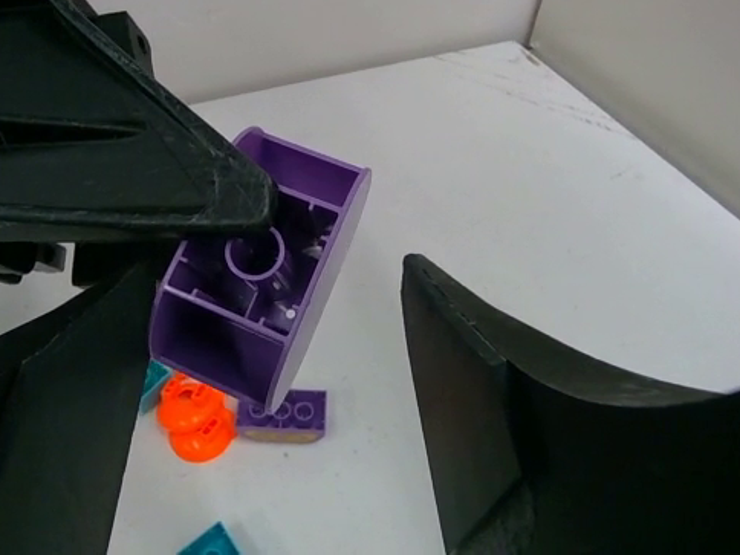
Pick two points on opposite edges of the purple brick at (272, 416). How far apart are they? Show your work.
True size: about 6.1 cm
Edges: (237, 416), (324, 416)
Size in pixels = 324 - 237 = 87 px
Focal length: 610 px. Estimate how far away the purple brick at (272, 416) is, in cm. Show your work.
Depth = focal length * true size / size in pixels = 610 * 6.1 / 87 = 42.8 cm
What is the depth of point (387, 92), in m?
0.757
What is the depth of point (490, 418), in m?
0.080
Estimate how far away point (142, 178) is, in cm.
13.1
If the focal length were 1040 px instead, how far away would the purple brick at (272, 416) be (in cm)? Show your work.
Depth = focal length * true size / size in pixels = 1040 * 6.1 / 87 = 72.9 cm
